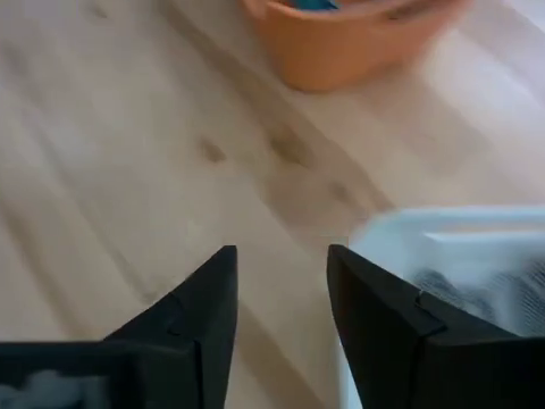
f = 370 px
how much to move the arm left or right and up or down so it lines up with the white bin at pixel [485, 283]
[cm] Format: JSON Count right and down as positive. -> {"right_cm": 10.5, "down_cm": 4.7}
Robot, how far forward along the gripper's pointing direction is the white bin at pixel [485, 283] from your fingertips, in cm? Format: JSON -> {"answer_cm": 6.3}
